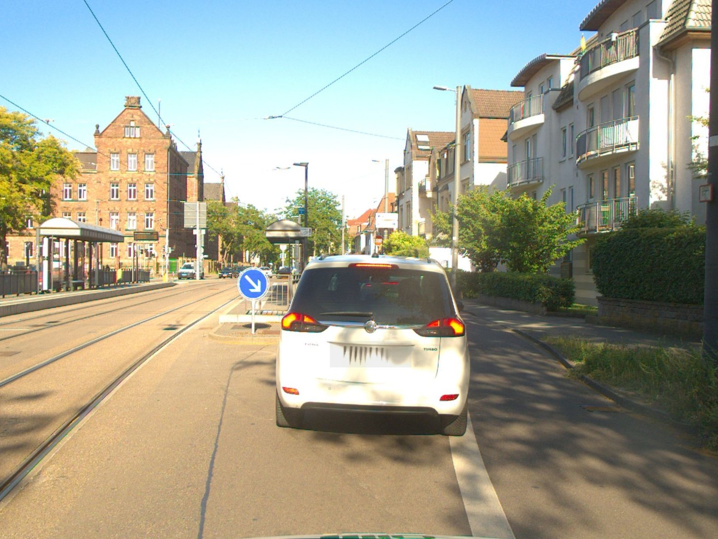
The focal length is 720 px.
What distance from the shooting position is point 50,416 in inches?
291

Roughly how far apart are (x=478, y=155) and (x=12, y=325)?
37050 mm

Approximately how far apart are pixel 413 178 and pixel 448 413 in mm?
61481

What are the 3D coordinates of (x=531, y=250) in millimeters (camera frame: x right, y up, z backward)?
(6758, 691, -28487)

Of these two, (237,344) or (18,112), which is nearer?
(237,344)

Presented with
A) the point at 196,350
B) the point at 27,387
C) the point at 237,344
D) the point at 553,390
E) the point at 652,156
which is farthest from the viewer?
the point at 652,156

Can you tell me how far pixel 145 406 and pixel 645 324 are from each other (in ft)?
42.2

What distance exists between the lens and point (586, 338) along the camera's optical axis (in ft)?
51.2

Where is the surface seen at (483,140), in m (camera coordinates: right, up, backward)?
(8.59, 8.47, -50.22)

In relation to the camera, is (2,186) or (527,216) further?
(2,186)

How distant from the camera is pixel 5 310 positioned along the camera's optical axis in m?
20.8

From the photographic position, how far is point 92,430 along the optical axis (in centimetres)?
678

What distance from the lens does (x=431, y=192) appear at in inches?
2524

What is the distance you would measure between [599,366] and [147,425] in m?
6.85

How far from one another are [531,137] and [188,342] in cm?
2721

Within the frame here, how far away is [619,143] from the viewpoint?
1049 inches

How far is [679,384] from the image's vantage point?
8.27 m

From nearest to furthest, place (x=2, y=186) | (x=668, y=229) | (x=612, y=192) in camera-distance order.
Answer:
1. (x=668, y=229)
2. (x=612, y=192)
3. (x=2, y=186)

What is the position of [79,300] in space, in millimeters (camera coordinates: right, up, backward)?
(-11018, -1178, -28278)

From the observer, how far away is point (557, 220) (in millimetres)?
27937

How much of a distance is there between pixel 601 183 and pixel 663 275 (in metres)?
13.9

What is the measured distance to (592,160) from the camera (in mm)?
28474

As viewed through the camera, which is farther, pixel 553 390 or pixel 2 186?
pixel 2 186
